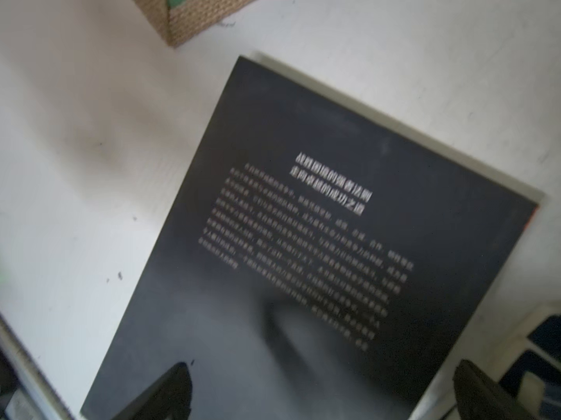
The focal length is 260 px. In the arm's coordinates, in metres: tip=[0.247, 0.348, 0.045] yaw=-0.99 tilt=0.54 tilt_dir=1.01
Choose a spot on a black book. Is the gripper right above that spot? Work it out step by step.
Black book: at (342, 134)
Spot straight below the gripper: (332, 349)
Offset right in the picture ≈ 0.005 m
Offset up in the picture ≈ 0.091 m
Picture right, in the arm's axes = (cos(yaw), sin(yaw)) = (cos(-0.99), sin(-0.99)) = (0.549, -0.836)
Picture up, in the arm's axes = (-sin(yaw), cos(yaw)) = (0.836, 0.549)
Move = offset right × picture right + offset up × picture up = 0.005 × (0.549, -0.836) + 0.091 × (0.836, 0.549) = (0.079, 0.046) m
New position = tip + move = (0.247, 0.348) + (0.079, 0.046) = (0.326, 0.394) m
Distance to move = √(0.079² + 0.046²) = 0.091 m
Lined up (within 0.02 m)? 0.091 ≥ 0.02, so no
